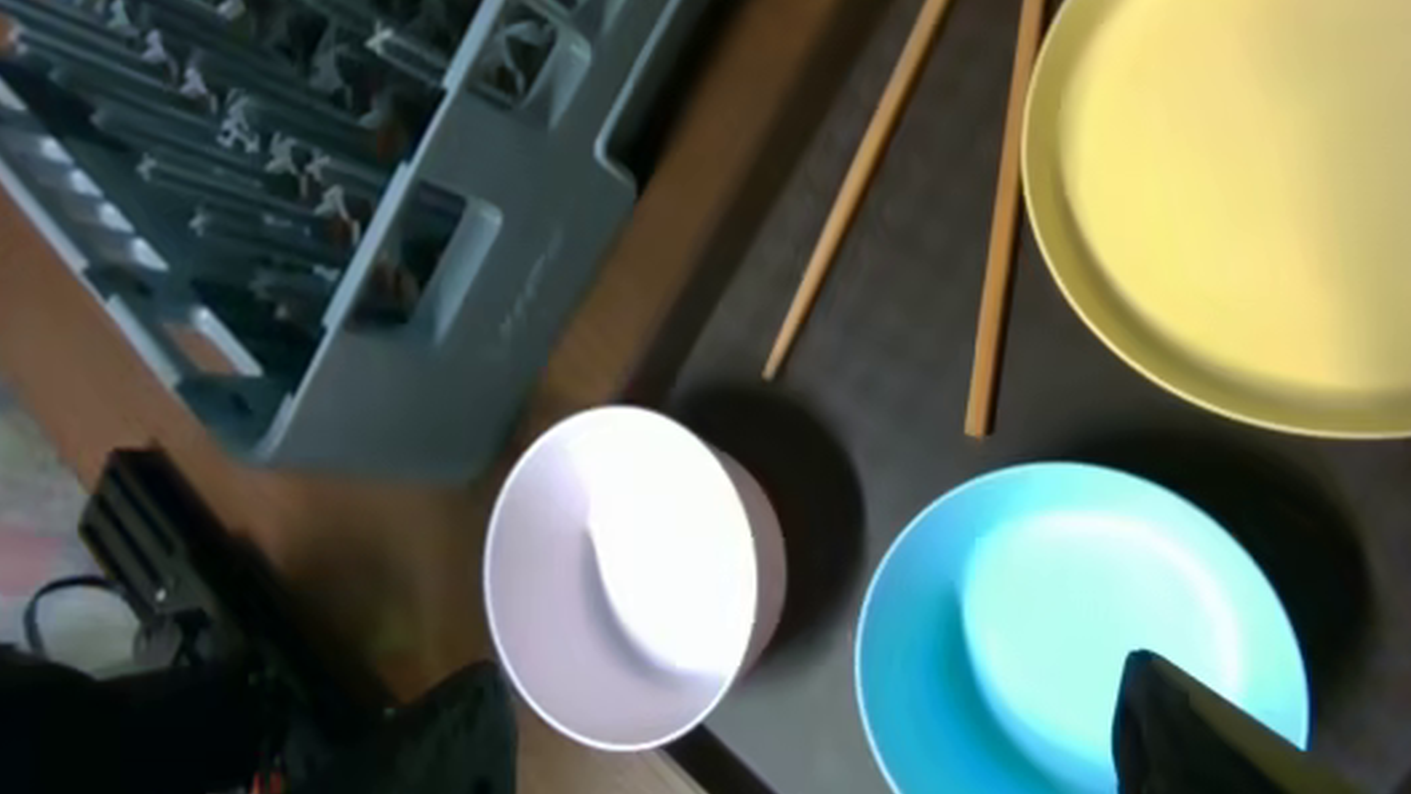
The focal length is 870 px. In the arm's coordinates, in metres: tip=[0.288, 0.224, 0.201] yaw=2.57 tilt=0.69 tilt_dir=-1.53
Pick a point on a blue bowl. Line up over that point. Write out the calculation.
Blue bowl: at (1046, 634)
Spot straight below the gripper: (1073, 597)
Error right in the image ≈ -0.010 m
Error up in the image ≈ -0.012 m
Image right, in the arm's axes = (cos(yaw), sin(yaw)) = (cos(2.57), sin(2.57)) = (-0.841, 0.541)
Image up, in the arm's axes = (-sin(yaw), cos(yaw)) = (-0.541, -0.841)
Move = error right · image right + error up · image up = -0.010 · (-0.841, 0.541) + (-0.012) · (-0.541, -0.841) = (0.015, 0.005) m
New position = tip + move = (0.288, 0.224) + (0.015, 0.005) = (0.303, 0.229) m
Length of the move = √(0.015² + 0.005²) = 0.016 m
Lined up before the move (within 0.02 m)? 0.016 < 0.02, so yes
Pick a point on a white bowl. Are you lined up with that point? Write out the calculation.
White bowl: at (632, 573)
Spot straight below the gripper: (1073, 597)
Error right in the image ≈ -0.176 m
Error up in the image ≈ 0.001 m
Image right, in the arm's axes = (cos(yaw), sin(yaw)) = (cos(2.57), sin(2.57)) = (-0.841, 0.541)
Image up, in the arm's axes = (-sin(yaw), cos(yaw)) = (-0.541, -0.841)
Move = error right · image right + error up · image up = -0.176 · (-0.841, 0.541) + 0.001 · (-0.541, -0.841) = (0.147, -0.096) m
New position = tip + move = (0.288, 0.224) + (0.147, -0.096) = (0.435, 0.128) m
Length of the move = √(0.147² + (-0.096)²) = 0.176 m
Lined up (within 0.02 m)? 0.176 ≥ 0.02, so no
